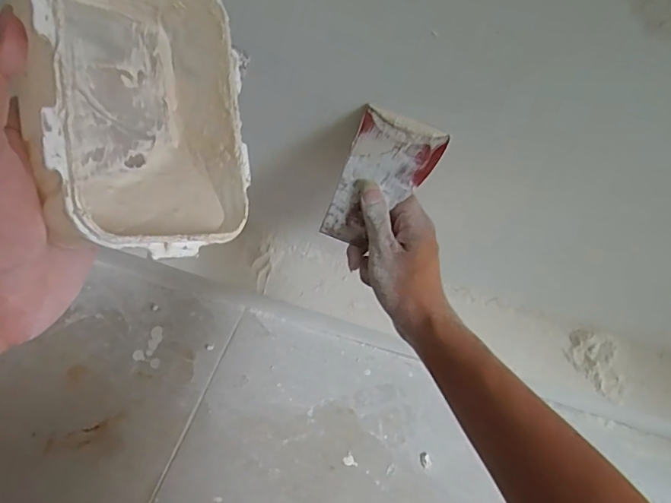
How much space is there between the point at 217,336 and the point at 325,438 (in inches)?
7.77

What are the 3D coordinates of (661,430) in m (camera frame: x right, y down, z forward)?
(0.418, 0.230, 0.629)

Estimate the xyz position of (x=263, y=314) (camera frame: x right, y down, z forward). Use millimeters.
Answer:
(-100, 87, 680)

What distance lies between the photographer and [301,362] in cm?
65.2

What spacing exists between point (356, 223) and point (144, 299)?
37.5cm

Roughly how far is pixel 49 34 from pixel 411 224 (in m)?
0.297

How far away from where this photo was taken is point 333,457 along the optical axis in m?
0.605

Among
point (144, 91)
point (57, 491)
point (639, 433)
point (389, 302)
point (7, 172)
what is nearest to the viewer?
point (7, 172)

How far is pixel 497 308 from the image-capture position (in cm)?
62.0

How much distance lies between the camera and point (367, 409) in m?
0.630

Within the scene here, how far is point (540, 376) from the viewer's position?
2.003 ft

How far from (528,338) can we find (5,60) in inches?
23.33

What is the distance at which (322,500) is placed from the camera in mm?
583

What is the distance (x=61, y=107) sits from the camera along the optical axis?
0.191 metres

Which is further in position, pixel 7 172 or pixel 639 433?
pixel 639 433

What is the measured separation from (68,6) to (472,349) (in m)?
0.329

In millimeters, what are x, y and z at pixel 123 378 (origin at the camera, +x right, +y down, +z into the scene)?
(-273, 164, 631)

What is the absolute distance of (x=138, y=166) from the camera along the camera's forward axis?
264mm

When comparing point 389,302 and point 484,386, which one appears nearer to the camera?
point 484,386

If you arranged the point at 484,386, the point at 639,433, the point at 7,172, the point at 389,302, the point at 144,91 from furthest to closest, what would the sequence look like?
1. the point at 639,433
2. the point at 389,302
3. the point at 484,386
4. the point at 144,91
5. the point at 7,172

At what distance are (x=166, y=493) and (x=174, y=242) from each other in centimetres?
47.7

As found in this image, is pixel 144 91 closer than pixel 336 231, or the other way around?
pixel 144 91

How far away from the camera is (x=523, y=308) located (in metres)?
0.620
